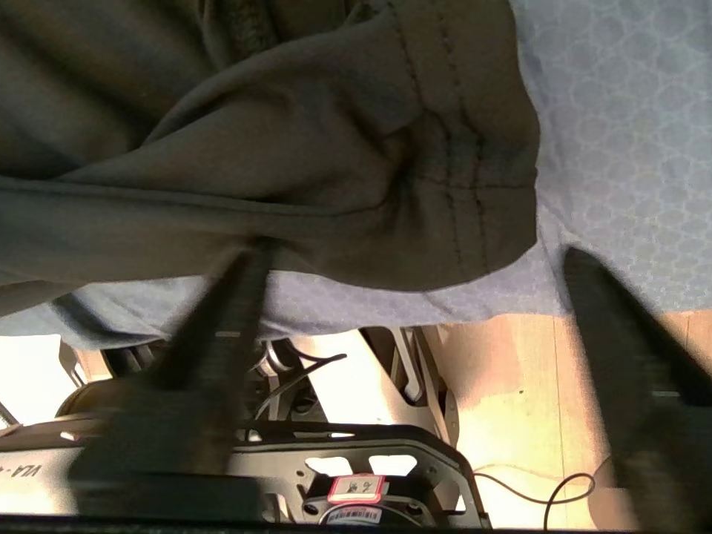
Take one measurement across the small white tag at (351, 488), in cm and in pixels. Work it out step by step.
Actual size ≈ 3.8 cm
Edges: (331, 489), (382, 488)
Apparent size = √((382 - 331)² + (489 - 488)²) = 51 px
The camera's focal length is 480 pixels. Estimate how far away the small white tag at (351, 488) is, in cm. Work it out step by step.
Distance from the camera = focal length · actual size / apparent size = 480 · 3.8 / 51 = 35.8 cm
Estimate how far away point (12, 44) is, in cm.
11.4
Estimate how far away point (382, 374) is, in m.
0.606
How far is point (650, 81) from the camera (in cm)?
11.8
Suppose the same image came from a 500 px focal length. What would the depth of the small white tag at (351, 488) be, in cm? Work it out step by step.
Distance from the camera = focal length · actual size / apparent size = 500 · 3.8 / 51 = 37.3 cm
